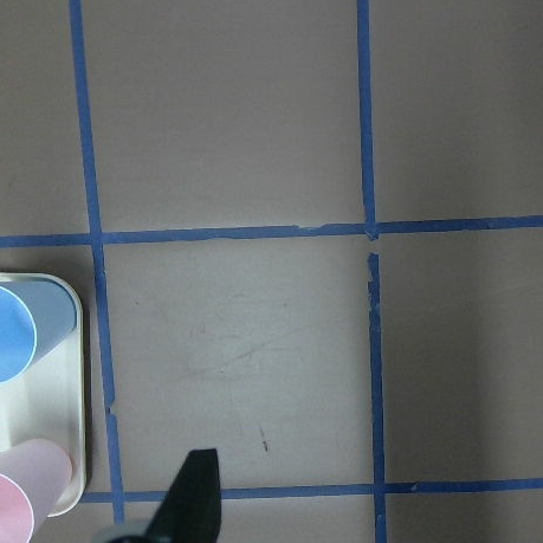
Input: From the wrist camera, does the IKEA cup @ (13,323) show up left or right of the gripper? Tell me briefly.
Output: Left, as far as I can tell.
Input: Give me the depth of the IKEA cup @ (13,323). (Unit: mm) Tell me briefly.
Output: Estimated at 470 mm.
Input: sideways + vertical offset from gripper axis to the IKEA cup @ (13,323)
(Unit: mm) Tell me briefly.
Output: Go 295 mm to the left and 29 mm down.
